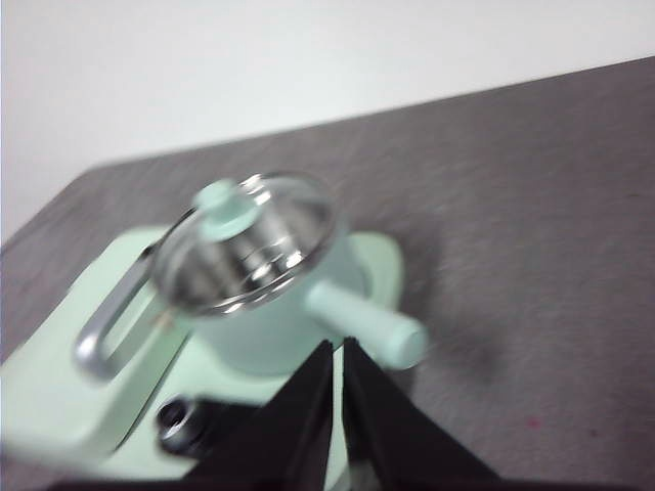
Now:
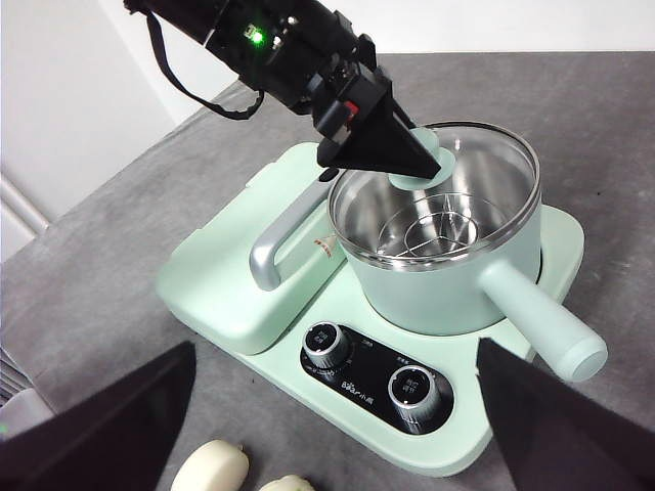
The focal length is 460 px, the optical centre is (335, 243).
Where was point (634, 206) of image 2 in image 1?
[434, 220]
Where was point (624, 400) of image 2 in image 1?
[468, 380]
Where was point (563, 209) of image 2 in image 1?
[382, 237]
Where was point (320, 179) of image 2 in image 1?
[140, 259]
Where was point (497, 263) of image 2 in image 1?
[321, 282]
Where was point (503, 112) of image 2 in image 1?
[317, 171]
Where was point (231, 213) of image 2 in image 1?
[55, 320]
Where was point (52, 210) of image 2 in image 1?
out of view
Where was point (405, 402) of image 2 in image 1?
hidden
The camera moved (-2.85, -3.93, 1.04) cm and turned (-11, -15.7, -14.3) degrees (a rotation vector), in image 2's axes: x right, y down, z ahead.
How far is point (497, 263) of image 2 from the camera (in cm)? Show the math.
Same point in image 1: (321, 282)
Lens distortion: small
With the camera's turn undone = (321, 282) rotated by (11, 15.7, 14.3) degrees = (450, 205)
Disparity in y = 205 - 263 = -58 px
Pixels from centre = 205 - 243 = -38 px
Depth = (focal length * move down - pixels from centre * move ahead) / disparity = (460 * (-3.93) - (-38) * 1.04) / (-58) = (-1807.8 - (-39.52)) / (-58) = -1768.28 / (-58) = 30.5 cm
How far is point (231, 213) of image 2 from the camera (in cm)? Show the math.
Same point in image 1: (55, 320)
Lens distortion: small
With the camera's turn undone = (55, 320) rotated by (11, 15.7, 14.3) degrees = (207, 179)
Disparity in y = 179 - 213 = -34 px
Pixels from centre = 179 - 243 = -64 px
Depth = (focal length * move down - pixels from centre * move ahead) / disparity = (460 * (-3.93) - (-64) * 1.04) / (-34) = (-1807.8 - (-66.56)) / (-34) = -1741.24 / (-34) = 51.2 cm
